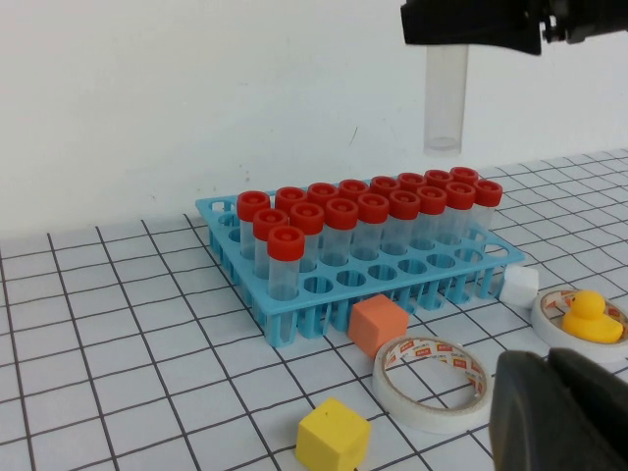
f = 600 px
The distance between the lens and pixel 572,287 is 629 millimeters.
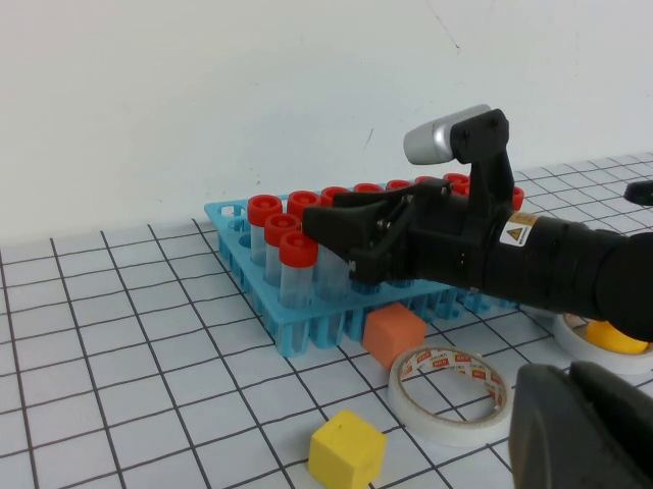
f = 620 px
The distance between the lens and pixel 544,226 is 385 millimeters.
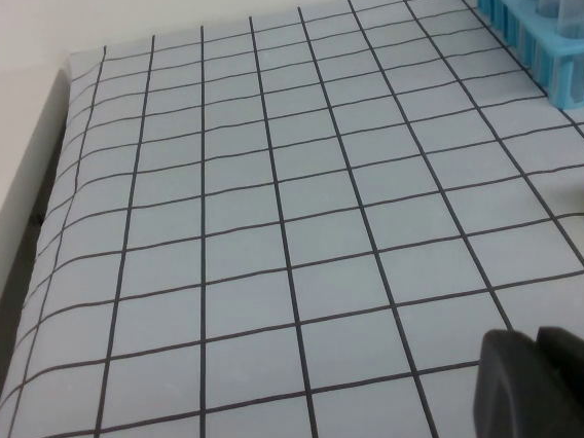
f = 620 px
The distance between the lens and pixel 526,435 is 79 millimeters.
